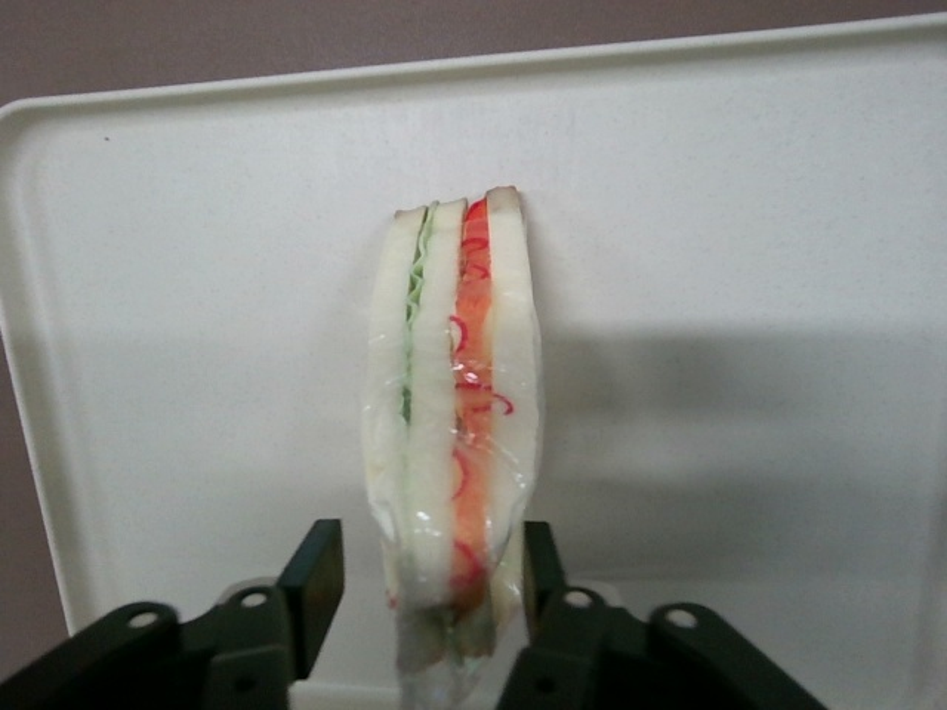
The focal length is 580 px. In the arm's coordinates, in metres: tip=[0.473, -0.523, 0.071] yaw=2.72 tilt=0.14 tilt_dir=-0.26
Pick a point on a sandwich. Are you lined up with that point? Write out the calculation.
Sandwich: pixel (452, 401)
Where the gripper would land: (434, 546)
Gap right in the image ≈ 0.009 m
Gap up in the image ≈ 0.047 m
Image right, in the arm's axes = (cos(yaw), sin(yaw)) = (cos(2.72), sin(2.72)) = (-0.912, 0.409)
Image up, in the arm's axes = (-sin(yaw), cos(yaw)) = (-0.409, -0.912)
Move = gap right × image right + gap up × image up = 0.009 × (-0.912, 0.409) + 0.047 × (-0.409, -0.912) = (-0.027, -0.039) m
Goal = tip + move = (0.473, -0.523) + (-0.027, -0.039) = (0.446, -0.562) m
Distance to move = √((-0.027)² + (-0.039)²) = 0.047 m
Lined up (within 0.02 m)? 0.047 ≥ 0.02, so no
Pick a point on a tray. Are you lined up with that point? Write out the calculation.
Tray: pixel (740, 296)
Where the gripper would land: (434, 546)
Gap right in the image ≈ 0.099 m
Gap up in the image ≈ 0.066 m
Image right, in the arm's axes = (cos(yaw), sin(yaw)) = (cos(2.72), sin(2.72)) = (-0.912, 0.409)
Image up, in the arm's axes = (-sin(yaw), cos(yaw)) = (-0.409, -0.912)
Move = gap right × image right + gap up × image up = 0.099 × (-0.912, 0.409) + 0.066 × (-0.409, -0.912) = (-0.117, -0.020) m
Goal = tip + move = (0.473, -0.523) + (-0.117, -0.020) = (0.356, -0.543) m
Distance to move = √((-0.117)² + (-0.020)²) = 0.119 m
Lined up (within 0.02 m)? 0.119 ≥ 0.02, so no
